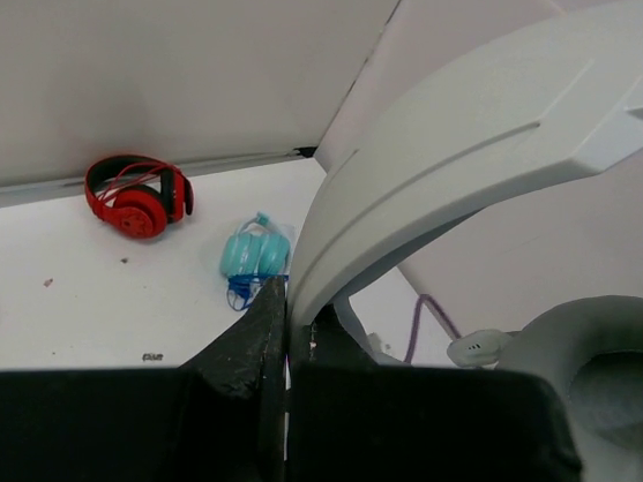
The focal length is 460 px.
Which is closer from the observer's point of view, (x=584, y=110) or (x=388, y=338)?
(x=584, y=110)

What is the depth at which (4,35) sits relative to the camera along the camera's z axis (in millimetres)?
535

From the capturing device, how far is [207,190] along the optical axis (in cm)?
88.4

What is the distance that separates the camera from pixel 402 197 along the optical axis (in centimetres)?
8.6

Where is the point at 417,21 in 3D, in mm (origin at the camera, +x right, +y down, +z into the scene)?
(179, -411, 845)

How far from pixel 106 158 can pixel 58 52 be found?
0.214m

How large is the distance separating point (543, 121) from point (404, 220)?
0.028m

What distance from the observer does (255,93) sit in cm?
85.6

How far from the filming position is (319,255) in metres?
0.100

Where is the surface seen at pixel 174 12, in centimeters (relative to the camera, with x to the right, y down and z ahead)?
(-20.5, -32.1, 63.0)

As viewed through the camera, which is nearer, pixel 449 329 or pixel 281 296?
pixel 281 296

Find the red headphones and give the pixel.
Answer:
(133, 198)

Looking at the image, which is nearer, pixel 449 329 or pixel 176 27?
pixel 176 27

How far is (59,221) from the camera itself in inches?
27.65

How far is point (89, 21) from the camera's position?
0.575 metres

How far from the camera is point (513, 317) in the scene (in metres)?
0.837

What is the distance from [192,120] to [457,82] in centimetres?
80.1

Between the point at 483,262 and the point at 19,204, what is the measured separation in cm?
79.7
